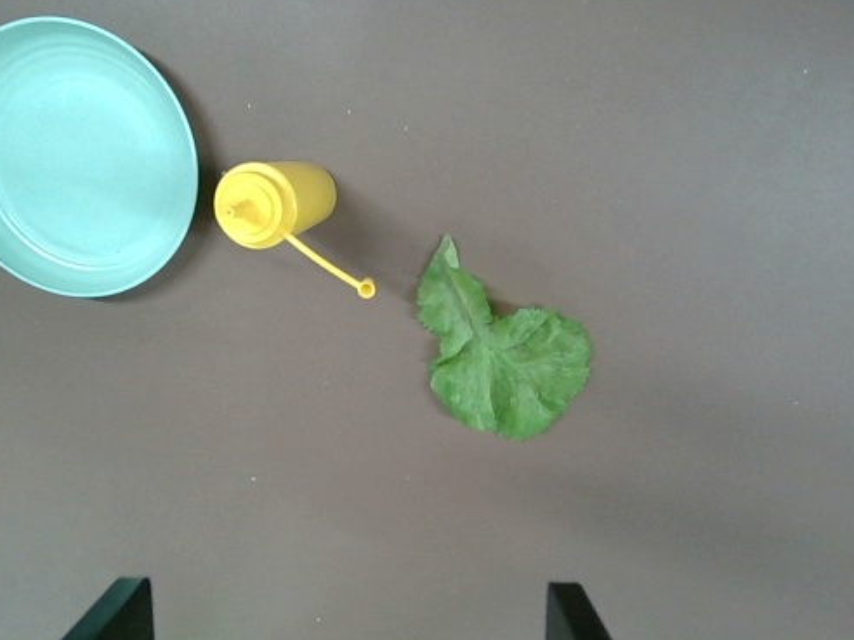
Suppose a light puff of air blows the yellow squeeze bottle seen at column 266, row 202 slightly toward the camera's right. Do the yellow squeeze bottle seen at column 266, row 202 and the green lettuce leaf seen at column 509, row 375 end up further apart or closer together?
Closer together.
If the robot clears objects from left to right in the image, which does it pick first, the green lettuce leaf seen at column 509, row 375 or the yellow squeeze bottle seen at column 266, row 202?
The yellow squeeze bottle.
Someone says the green lettuce leaf seen at column 509, row 375 is nearer to the camera than the yellow squeeze bottle seen at column 266, row 202. Are they right?
No.
With two side-by-side cameras at this spot, which would have the bigger pixel offset between views: the green lettuce leaf seen at column 509, row 375 or the yellow squeeze bottle seen at column 266, row 202?
The yellow squeeze bottle.
